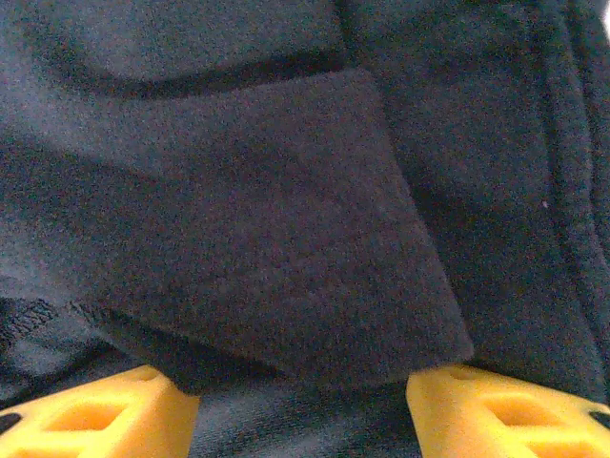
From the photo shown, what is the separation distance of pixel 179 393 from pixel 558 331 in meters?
0.080

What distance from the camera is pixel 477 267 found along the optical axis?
7.9 centimetres

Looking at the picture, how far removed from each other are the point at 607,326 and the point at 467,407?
0.113ft

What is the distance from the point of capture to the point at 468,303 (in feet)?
0.261

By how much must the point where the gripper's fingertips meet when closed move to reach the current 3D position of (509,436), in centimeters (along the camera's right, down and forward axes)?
(3.1, -0.4, -3.6)

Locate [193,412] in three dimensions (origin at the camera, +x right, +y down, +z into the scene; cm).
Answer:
(-2.6, 4.3, 8.9)

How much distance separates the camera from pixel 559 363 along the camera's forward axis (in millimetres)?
75

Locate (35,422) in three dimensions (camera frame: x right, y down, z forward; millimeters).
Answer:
(-45, 31, 62)

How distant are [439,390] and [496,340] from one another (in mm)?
16

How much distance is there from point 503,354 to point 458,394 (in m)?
0.014

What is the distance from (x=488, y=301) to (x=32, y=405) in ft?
0.296

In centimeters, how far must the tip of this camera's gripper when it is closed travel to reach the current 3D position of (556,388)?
5.4

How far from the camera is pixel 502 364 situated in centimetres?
7.7

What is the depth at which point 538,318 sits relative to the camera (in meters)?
0.077

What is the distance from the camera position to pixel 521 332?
0.077 m

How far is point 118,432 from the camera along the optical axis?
0.059 meters

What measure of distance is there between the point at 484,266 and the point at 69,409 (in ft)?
0.279

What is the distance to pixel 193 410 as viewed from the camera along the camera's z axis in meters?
0.088

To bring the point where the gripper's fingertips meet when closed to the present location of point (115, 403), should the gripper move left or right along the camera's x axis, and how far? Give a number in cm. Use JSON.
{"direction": "left", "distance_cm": 3.6}

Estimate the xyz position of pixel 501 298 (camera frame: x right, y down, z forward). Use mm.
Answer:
(41, 14, 78)

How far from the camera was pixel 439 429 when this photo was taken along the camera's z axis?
78 mm
